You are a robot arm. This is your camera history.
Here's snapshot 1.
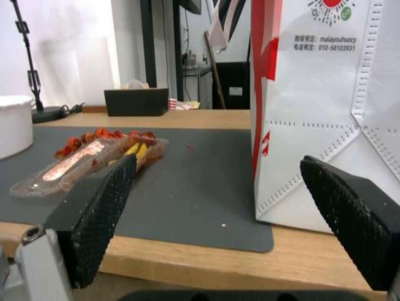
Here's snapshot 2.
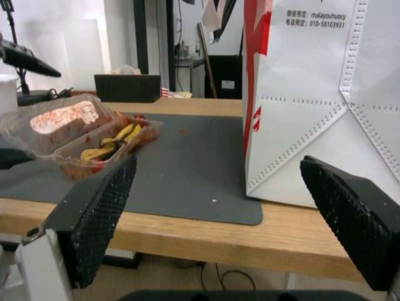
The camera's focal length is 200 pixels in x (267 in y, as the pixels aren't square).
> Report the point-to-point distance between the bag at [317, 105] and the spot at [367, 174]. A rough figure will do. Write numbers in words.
eighty-one millimetres
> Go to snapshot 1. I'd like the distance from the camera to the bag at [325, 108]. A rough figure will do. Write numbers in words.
one hundred ninety-nine millimetres
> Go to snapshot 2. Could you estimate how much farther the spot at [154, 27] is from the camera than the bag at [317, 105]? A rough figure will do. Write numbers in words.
nine hundred forty-two millimetres
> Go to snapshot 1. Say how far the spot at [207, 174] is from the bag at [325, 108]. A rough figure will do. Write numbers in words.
two hundred thirty-one millimetres
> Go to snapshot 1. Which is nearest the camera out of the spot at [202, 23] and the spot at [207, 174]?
the spot at [207, 174]
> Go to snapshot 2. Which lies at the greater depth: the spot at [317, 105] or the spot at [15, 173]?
the spot at [15, 173]
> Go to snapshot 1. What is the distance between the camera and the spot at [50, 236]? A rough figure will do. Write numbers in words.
sixty-eight millimetres
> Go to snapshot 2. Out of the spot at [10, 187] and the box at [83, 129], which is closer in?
the spot at [10, 187]
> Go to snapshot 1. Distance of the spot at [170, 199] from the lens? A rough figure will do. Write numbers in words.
three hundred twenty-two millimetres
